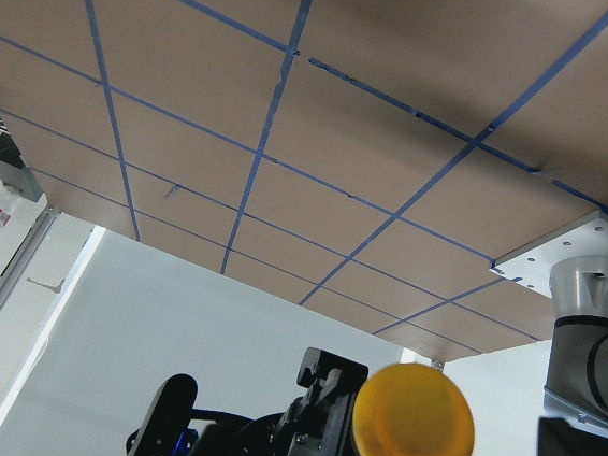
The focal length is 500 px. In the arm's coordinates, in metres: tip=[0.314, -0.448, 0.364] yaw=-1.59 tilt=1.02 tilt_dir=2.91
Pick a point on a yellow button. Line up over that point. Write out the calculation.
Yellow button: pixel (414, 431)
Spot straight below the gripper: (382, 431)
Gap right in the picture ≈ 0.009 m
Gap up in the picture ≈ 0.003 m
Picture right, in the arm's axes = (cos(yaw), sin(yaw)) = (cos(-1.59), sin(-1.59)) = (-0.019, -1.000)
Picture up, in the arm's axes = (-sin(yaw), cos(yaw)) = (1.000, -0.019)
Move = gap right × picture right + gap up × picture up = 0.009 × (-0.019, -1.000) + 0.003 × (1.000, -0.019) = (0.003, -0.009) m
Goal = tip + move = (0.314, -0.448) + (0.003, -0.009) = (0.317, -0.457) m
Distance to move = √(0.003² + (-0.009)²) = 0.009 m
Lined up to begin with (within 0.02 m)? 0.009 < 0.02, so yes
